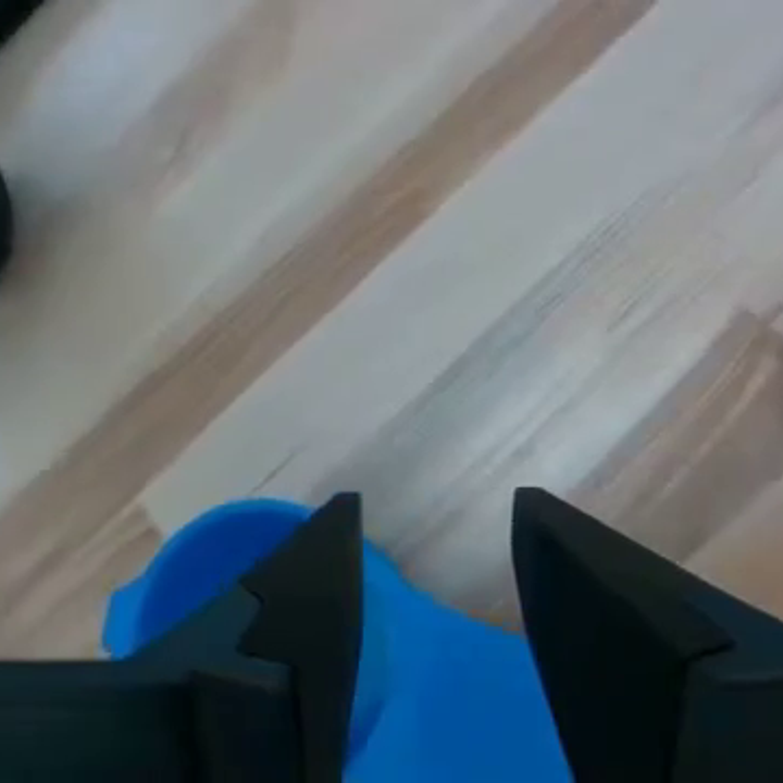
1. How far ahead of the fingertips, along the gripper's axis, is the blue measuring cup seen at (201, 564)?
6.6 cm.
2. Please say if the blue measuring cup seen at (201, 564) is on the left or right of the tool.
Left.
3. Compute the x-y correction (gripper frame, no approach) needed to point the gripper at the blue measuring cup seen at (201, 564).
5.6 cm left; 5.2 cm down.
